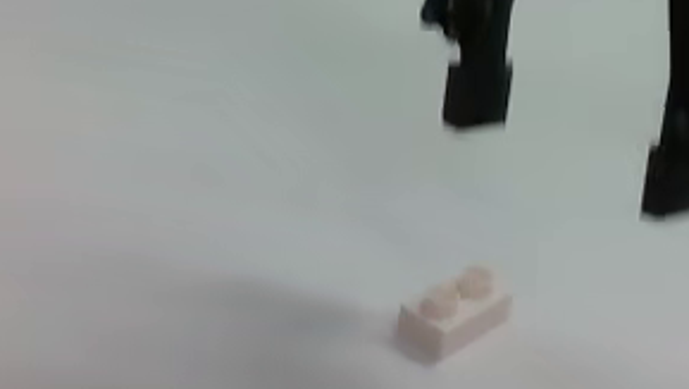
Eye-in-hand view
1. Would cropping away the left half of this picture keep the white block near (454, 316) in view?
yes
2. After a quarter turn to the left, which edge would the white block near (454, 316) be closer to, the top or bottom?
top
